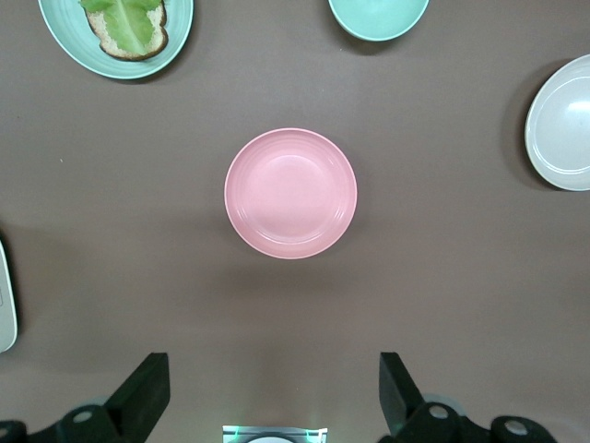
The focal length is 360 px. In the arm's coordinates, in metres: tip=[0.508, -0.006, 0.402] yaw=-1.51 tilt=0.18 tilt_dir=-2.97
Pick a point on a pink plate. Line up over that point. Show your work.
Pink plate: pixel (289, 182)
Going straight down, the gripper lands at: (285, 195)
Gap right in the picture ≈ 0.006 m
Gap up in the picture ≈ 0.021 m
Picture right, in the arm's axes = (cos(yaw), sin(yaw)) = (cos(-1.51), sin(-1.51)) = (0.061, -0.998)
Picture up, in the arm's axes = (-sin(yaw), cos(yaw)) = (0.998, 0.061)
Move = gap right × picture right + gap up × picture up = 0.006 × (0.061, -0.998) + 0.021 × (0.998, 0.061) = (0.021, -0.005) m
New position = tip + move = (0.508, -0.006) + (0.021, -0.005) = (0.529, -0.011) m
Length of the move = √(0.021² + (-0.005)²) = 0.022 m
Lined up to begin with (within 0.02 m)? 0.022 ≥ 0.02, so no
